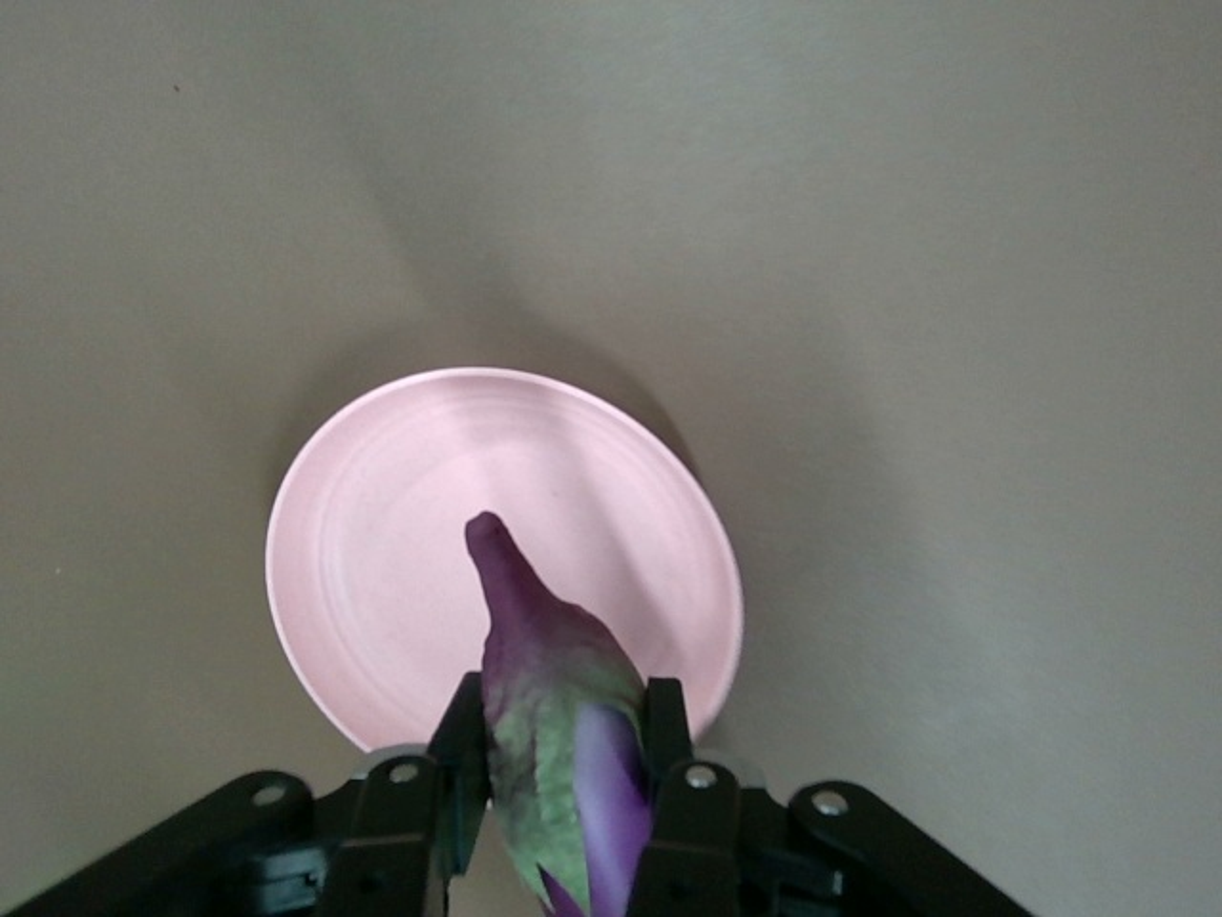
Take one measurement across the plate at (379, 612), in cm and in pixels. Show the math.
Actual size ≈ 18.9 cm
Edge pixels: (265, 566), (729, 542)
Apparent size = √((729 − 265)² + (566 − 542)²) = 465 px
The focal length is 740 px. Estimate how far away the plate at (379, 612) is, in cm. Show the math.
Depth = focal length × actual size / apparent size = 740 × 18.9 / 465 = 30.1 cm
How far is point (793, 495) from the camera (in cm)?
29.9
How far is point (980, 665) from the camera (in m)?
0.311
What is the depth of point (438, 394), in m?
0.286
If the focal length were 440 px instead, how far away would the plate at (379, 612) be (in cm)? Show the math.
Depth = focal length × actual size / apparent size = 440 × 18.9 / 465 = 17.9 cm
